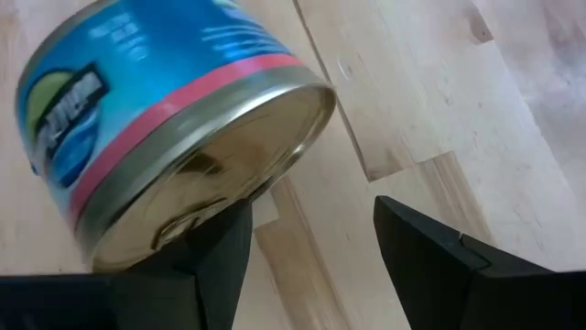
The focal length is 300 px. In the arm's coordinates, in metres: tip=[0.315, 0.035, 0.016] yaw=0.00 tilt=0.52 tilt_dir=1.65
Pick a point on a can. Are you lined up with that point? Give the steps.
Can: pixel (174, 109)
Going straight down, the gripper lands at: (317, 213)
Offset right in the picture ≈ -0.030 m
Offset up in the picture ≈ 0.020 m
Picture right, in the arm's axes = (cos(yaw), sin(yaw)) = (cos(0.00), sin(0.00)) = (1.000, 0.000)
Picture up, in the arm's axes = (-sin(yaw), cos(yaw)) = (0.000, 1.000)
Move = offset right × picture right + offset up × picture up = -0.030 × (1.000, 0.000) + 0.020 × (0.000, 1.000) = (-0.030, 0.020) m
Target = tip + move = (0.315, 0.035) + (-0.030, 0.020) = (0.285, 0.055) m
Distance to move = √((-0.030)² + 0.020²) = 0.036 m
Lined up (within 0.02 m)? 0.036 ≥ 0.02, so no
